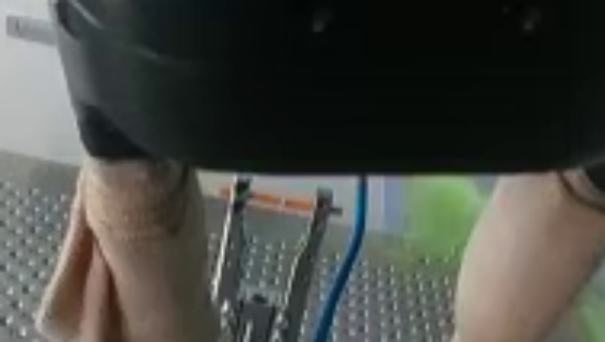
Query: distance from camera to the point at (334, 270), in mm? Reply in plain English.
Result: The point at (334, 270) lies at roughly 671mm from the camera.
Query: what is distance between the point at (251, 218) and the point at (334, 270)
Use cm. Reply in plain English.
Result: The point at (251, 218) and the point at (334, 270) sit about 8.5cm from each other.
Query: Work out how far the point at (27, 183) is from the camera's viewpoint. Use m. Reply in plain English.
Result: Looking through the camera, the point at (27, 183) is about 0.693m away.
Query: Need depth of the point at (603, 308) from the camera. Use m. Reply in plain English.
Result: The distance between the lens and the point at (603, 308) is 0.710m.
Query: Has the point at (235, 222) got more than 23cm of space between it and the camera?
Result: Yes.
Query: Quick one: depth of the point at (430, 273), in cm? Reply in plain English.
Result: The point at (430, 273) appears at a camera distance of 70.5cm.
